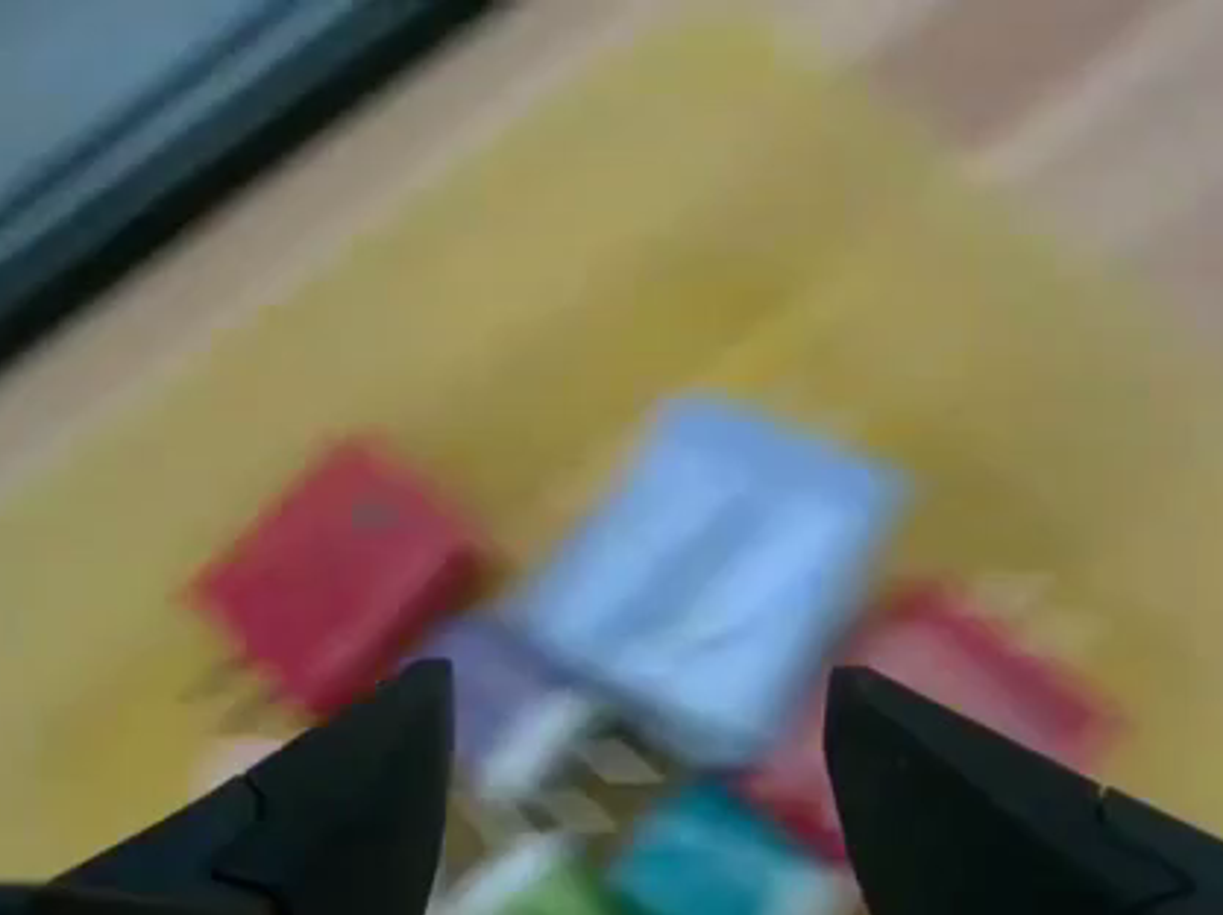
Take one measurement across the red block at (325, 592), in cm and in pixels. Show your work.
Real span ≈ 5.7 cm
Opposite edges: (243, 666), (435, 494)
Span in the image = √((435 - 243)² + (666 - 494)²) = 258 px
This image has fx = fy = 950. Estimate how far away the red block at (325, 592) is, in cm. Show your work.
Depth = focal length · real span / span in the image = 950 · 5.7 / 258 = 21.0 cm
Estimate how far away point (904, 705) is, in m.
0.092
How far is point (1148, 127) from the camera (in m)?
0.243
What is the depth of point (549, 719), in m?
0.188
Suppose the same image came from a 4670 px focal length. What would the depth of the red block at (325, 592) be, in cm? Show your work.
Depth = focal length · real span / span in the image = 4670 · 5.7 / 258 = 103.2 cm
